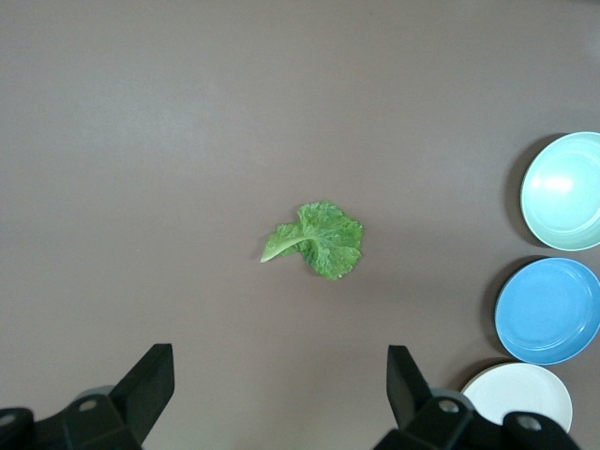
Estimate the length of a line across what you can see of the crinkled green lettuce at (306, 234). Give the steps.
True size ≈ 14.4 cm
Opposite edges: (276, 227), (360, 248)
Size in pixels = √((360 − 276)² + (248 − 227)²) = 87 px
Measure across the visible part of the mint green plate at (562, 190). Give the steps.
True size ≈ 18.8 cm
Opposite edges: (559, 138), (559, 249)
Size in pixels = 249 − 138 = 111 px
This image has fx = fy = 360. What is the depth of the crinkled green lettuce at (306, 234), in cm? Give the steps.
Depth = focal length × true size ÷ size in pixels = 360 × 14.4 ÷ 87 = 59.6 cm
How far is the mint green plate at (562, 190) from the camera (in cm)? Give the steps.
Depth = focal length × true size ÷ size in pixels = 360 × 18.8 ÷ 111 = 61.0 cm
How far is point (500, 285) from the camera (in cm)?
64.6
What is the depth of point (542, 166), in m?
0.60
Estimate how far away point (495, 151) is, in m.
0.61
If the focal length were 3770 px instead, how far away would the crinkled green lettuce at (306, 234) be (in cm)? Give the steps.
Depth = focal length × true size ÷ size in pixels = 3770 × 14.4 ÷ 87 = 624.0 cm
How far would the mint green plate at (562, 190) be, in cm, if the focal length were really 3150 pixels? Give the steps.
Depth = focal length × true size ÷ size in pixels = 3150 × 18.8 ÷ 111 = 533.5 cm
